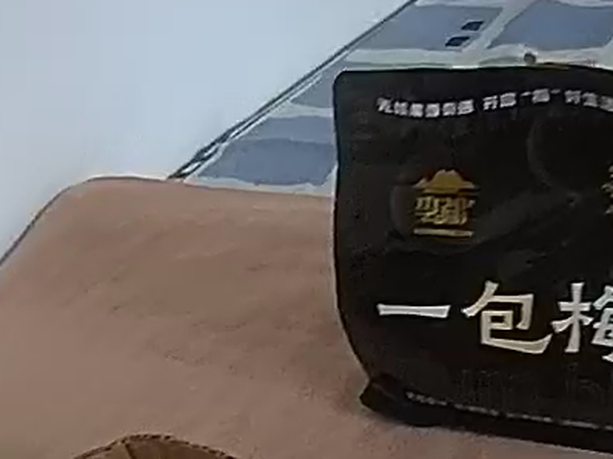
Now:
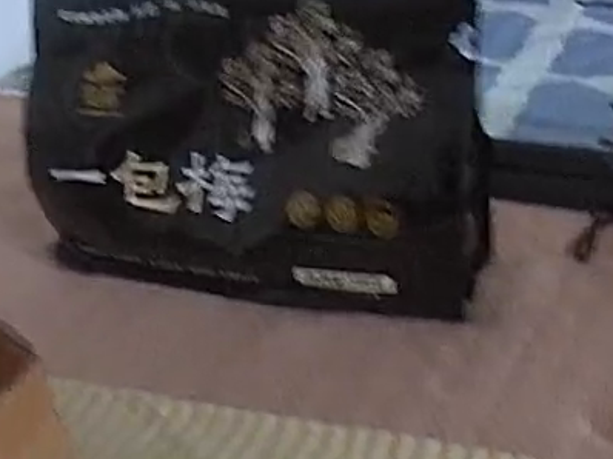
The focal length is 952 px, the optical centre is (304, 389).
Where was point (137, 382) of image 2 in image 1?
out of view
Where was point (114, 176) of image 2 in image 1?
[465, 311]
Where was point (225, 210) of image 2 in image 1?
[612, 350]
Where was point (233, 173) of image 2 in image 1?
out of view
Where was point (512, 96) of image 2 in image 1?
out of view
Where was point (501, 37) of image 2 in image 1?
out of view
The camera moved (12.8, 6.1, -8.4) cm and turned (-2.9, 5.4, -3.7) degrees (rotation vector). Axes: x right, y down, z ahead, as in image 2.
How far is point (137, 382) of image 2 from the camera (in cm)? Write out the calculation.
Match in image 1: out of view, so can't triangulate
Depth ~ 42.8 cm
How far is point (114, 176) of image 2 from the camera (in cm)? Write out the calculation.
Match in image 1: (465, 311)
Lens distortion: too large to triangulate
Depth ~ 47.1 cm
